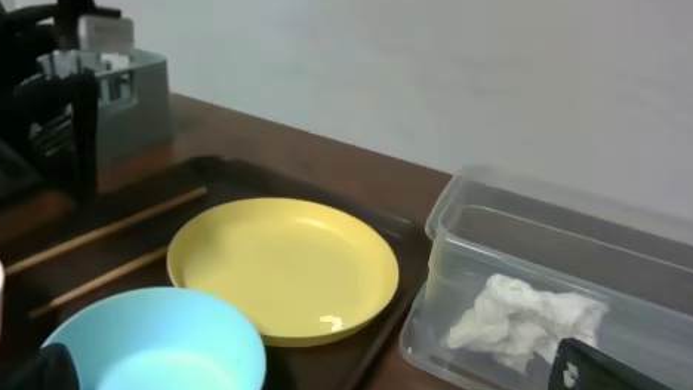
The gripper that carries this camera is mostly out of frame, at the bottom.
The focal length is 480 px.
Which way must you shift to be aligned with the blue bowl at (x=165, y=344): left or right?
Answer: left
How far laterally do the gripper fingers have to travel to be aligned with the dark brown tray at (x=316, y=374)?
Answer: right: 0.7 cm
how far is the yellow plate at (x=283, y=255) off the gripper centerline, left or right?
Answer: left: 1.9 cm
What forward distance along the tool axis separates the fingertips from the dark brown tray at (x=316, y=374)?
Answer: 16.7 cm
Is the gripper going to be short of the yellow plate at (x=283, y=255) even after moving 20 cm in the direction it points? Reply YES or NO.
Answer: YES
